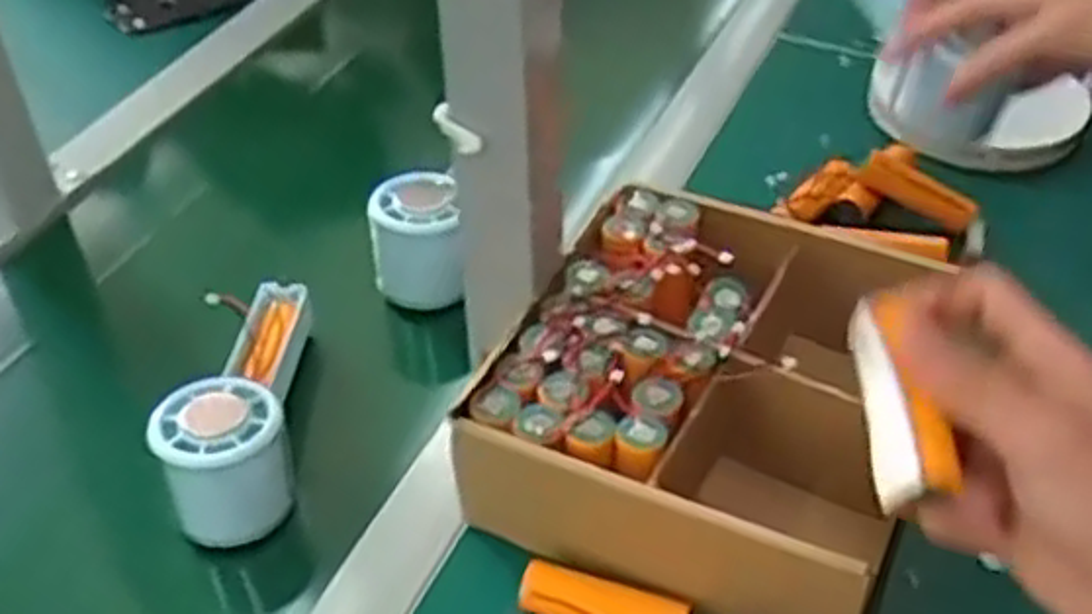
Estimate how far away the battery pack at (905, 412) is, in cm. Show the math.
Edges: (872, 295), (920, 498)
Actual size ≈ 6.7 cm
Size in pixels = √((920 - 872)² + (498 - 295)²) = 209 px
Focal length ≈ 1150 px
Distance from the camera = focal length × actual size / size in pixels = 1150 × 6.7 / 209 = 36.9 cm
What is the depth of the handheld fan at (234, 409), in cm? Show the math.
Edges: (262, 283), (236, 547)
Actual size ≈ 13.0 cm
Size in pixels = √((262 - 236)² + (547 - 283)²) = 265 px
Distance from the camera = focal length × actual size / size in pixels = 1150 × 13.0 / 265 = 56.4 cm
